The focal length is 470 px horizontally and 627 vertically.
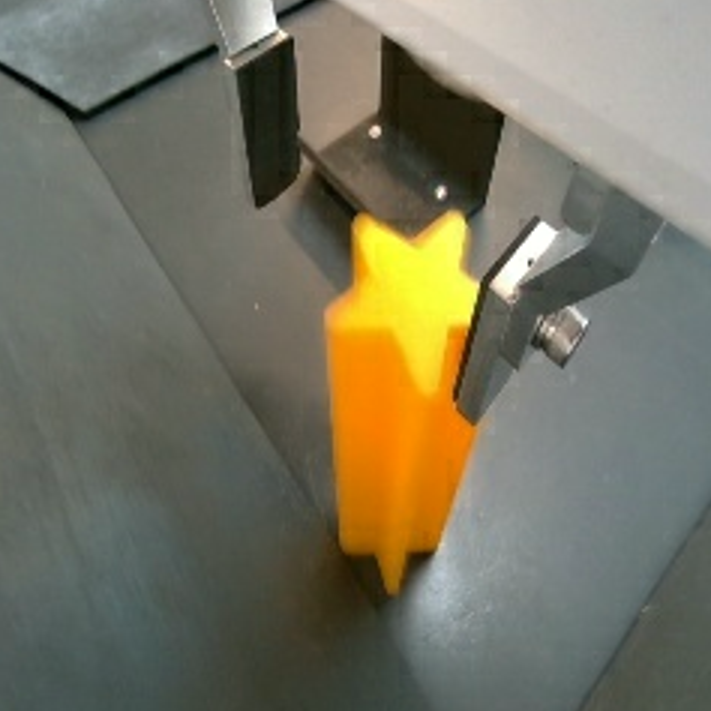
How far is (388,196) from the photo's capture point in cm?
37.0

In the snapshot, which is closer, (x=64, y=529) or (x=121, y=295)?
(x=64, y=529)

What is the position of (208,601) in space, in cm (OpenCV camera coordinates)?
(-5.7, 7.1, 17.7)

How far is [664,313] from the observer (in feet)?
1.079

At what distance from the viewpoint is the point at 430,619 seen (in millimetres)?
240

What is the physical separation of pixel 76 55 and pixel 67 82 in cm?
2.1

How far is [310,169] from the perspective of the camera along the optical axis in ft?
1.296

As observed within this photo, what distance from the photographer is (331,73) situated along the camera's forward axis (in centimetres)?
45.6

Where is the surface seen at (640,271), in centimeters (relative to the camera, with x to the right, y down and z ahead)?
(20.8, -4.6, 34.6)

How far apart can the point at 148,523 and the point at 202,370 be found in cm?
10.3

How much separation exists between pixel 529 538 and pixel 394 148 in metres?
0.256

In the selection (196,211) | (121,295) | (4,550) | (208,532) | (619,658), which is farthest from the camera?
(196,211)

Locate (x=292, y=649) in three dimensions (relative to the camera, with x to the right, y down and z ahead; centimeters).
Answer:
(-2.5, 8.9, 18.6)

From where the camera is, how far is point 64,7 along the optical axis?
41.4 centimetres

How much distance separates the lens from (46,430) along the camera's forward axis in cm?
18.3

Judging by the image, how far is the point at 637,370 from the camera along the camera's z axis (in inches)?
12.12

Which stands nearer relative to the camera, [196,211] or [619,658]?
[619,658]

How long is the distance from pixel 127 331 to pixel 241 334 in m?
0.079

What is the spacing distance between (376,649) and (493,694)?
6.2 cm

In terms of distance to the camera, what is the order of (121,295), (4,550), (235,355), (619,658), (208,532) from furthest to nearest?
(235,355) → (121,295) → (619,658) → (208,532) → (4,550)

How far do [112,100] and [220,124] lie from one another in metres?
0.110

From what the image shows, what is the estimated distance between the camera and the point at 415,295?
14.0 centimetres

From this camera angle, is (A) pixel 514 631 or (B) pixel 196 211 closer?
(A) pixel 514 631
